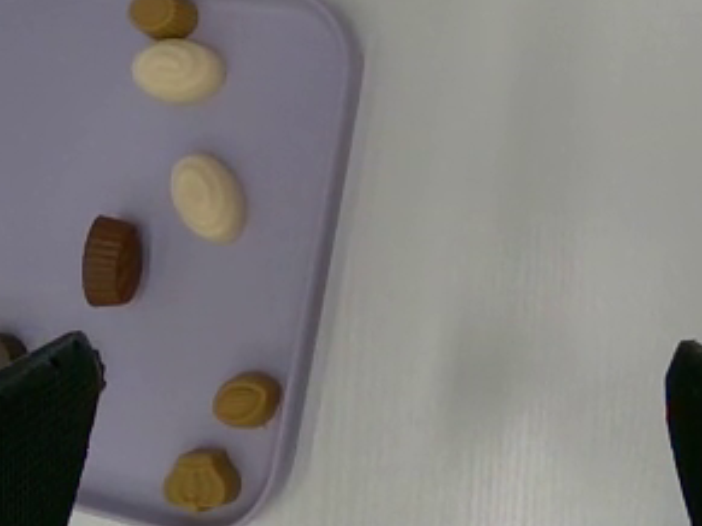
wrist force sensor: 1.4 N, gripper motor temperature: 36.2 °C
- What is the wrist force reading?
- The wrist force sensor reads 1.4 N.
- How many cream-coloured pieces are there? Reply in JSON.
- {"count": 2}
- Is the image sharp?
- No, it looks somewhat soft and low in resolution.
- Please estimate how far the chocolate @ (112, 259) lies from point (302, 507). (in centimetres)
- 12.2 cm
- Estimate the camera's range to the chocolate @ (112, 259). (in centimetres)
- 37.4 cm
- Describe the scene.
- A purple-grey tray with rounded corners sits on a pale surface, holding several small pieces that look like chocolates in cream, tan and brown. The right side of the surface is empty. Dark gripper fingers show at the left and right edges.
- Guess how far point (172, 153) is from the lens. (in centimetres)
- 39.1 cm
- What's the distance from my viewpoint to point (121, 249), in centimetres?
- 37.6 cm
